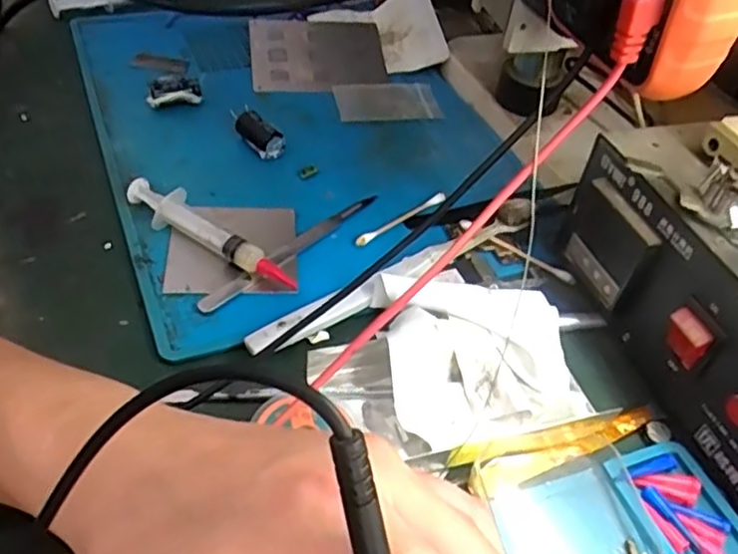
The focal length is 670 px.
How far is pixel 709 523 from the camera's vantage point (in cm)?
26.7

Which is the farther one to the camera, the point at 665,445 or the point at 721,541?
the point at 665,445

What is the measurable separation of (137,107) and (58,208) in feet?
0.346

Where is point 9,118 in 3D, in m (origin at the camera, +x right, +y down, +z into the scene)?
(-0.228, -0.101, 0.422)

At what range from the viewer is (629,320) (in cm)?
31.8

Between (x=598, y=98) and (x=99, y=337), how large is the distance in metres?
0.240

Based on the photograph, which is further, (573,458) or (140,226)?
(140,226)

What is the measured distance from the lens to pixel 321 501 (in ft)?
0.499

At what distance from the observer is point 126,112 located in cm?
43.9

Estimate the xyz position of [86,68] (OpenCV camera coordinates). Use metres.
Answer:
(-0.201, -0.149, 0.474)

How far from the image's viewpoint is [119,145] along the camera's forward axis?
1.352 ft

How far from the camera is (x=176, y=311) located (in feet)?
1.066

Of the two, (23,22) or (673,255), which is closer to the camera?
(673,255)

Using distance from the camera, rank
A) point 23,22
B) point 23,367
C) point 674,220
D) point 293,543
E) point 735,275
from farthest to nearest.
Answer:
point 23,22 → point 674,220 → point 735,275 → point 23,367 → point 293,543

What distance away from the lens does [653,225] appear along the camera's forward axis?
0.958 ft

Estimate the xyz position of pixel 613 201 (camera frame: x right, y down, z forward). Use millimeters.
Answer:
(112, -34, 304)

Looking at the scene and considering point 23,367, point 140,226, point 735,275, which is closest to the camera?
point 23,367

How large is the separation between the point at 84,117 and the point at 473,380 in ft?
1.023

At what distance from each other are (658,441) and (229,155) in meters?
0.288

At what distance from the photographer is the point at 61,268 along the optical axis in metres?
0.341

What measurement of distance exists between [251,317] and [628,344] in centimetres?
18.3

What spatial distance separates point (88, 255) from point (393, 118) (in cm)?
21.6

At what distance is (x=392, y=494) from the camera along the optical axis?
0.165m
